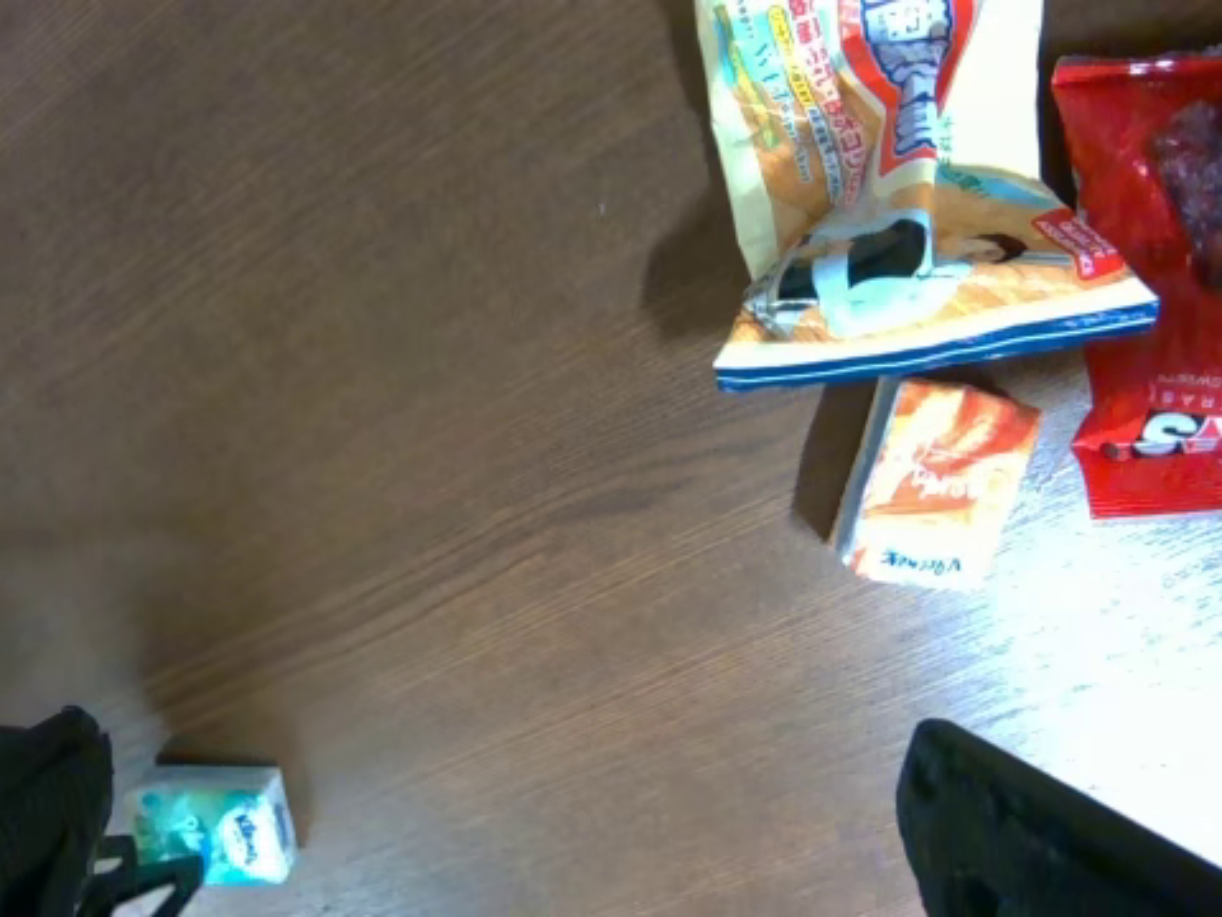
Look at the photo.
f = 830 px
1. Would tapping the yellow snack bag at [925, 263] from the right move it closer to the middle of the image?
yes
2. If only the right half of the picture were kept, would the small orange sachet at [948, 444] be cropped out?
no
